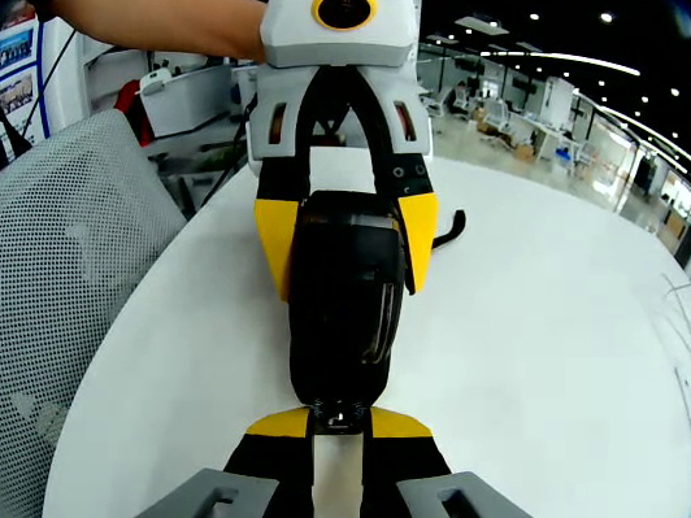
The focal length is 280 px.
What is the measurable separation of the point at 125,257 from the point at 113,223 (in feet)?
0.109

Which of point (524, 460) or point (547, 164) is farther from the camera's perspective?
point (547, 164)

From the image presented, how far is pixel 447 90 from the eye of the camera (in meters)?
4.404

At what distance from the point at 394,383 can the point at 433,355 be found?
1.27 inches

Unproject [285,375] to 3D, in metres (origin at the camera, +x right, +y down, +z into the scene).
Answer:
(-0.033, 0.064, 0.139)

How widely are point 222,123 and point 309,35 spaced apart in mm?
1076

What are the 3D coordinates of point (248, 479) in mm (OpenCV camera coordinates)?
(-24, 54, 48)

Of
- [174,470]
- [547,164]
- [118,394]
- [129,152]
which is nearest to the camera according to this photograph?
[174,470]

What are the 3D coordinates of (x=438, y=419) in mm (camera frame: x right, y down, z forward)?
(50, 85, 122)

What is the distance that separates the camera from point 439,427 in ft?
0.389

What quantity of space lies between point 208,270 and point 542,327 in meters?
0.269

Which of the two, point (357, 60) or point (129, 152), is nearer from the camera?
point (357, 60)

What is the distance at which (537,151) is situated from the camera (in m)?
3.128

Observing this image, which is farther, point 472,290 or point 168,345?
point 472,290

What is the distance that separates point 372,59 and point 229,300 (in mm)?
174

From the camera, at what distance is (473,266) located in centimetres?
22.3

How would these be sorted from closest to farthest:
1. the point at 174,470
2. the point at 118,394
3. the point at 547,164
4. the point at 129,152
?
the point at 174,470 < the point at 118,394 < the point at 129,152 < the point at 547,164

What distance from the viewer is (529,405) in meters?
0.124

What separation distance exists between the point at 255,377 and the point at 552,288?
10.31 inches

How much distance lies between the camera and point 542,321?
0.582 ft

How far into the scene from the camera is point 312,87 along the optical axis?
12.7 cm

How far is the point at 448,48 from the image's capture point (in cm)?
385.0

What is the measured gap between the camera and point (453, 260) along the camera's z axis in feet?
0.747
